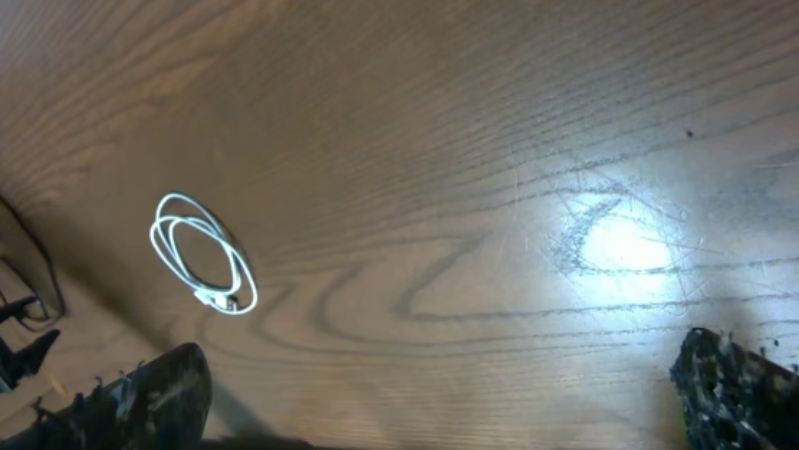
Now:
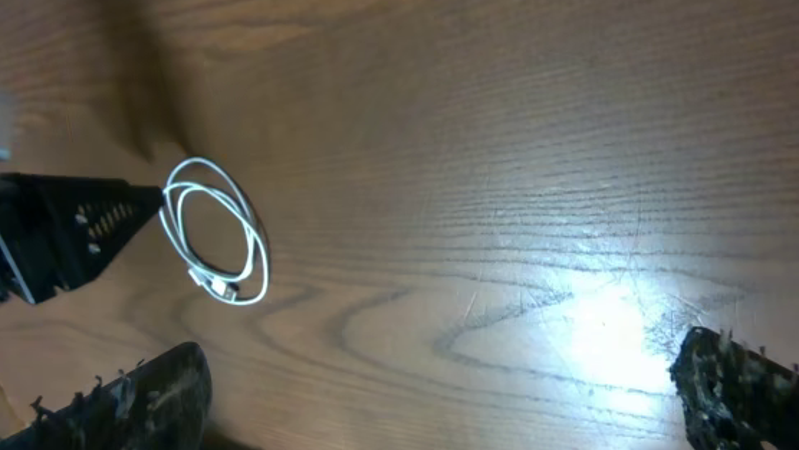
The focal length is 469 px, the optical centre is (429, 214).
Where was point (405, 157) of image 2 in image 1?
[318, 148]
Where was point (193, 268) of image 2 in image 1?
[197, 290]
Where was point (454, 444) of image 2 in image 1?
[443, 397]
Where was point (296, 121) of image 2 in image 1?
[229, 141]
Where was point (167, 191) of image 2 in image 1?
[157, 228]
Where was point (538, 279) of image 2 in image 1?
[453, 229]
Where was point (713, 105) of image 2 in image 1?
[532, 31]
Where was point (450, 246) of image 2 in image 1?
[377, 218]
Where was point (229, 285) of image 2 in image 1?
[228, 298]
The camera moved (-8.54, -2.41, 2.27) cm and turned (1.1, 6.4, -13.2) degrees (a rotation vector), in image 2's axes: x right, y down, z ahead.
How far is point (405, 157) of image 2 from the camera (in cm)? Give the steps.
In image 1: (318, 148)
Lens distortion: small
Without the rotation = (318, 148) rotated by (-1.1, -6.4, 13.2) degrees = (280, 125)
Shift in x = 280 - 405 = -125 px
Pixels from centre = 280 - 429 = -149 px
Depth = (focal length * move right - pixels from centre * move ahead) / shift = (469 * (-8.54) - (-149) * 2.27) / (-125) = (-4005.26 - (-338.23)) / (-125) = -3667.03 / (-125) = 29.3 cm
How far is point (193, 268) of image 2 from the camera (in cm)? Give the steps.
In image 1: (197, 290)
Lens distortion: small
Without the rotation = (197, 290) rotated by (-1.1, -6.4, 13.2) degrees = (114, 239)
Shift in x = 114 - 193 = -79 px
Pixels from centre = 114 - 429 = -315 px
Depth = (focal length * move right - pixels from centre * move ahead) / shift = (469 * (-8.54) - (-315) * 2.27) / (-79) = (-4005.26 - (-715.05)) / (-79) = -3290.21 / (-79) = 41.6 cm
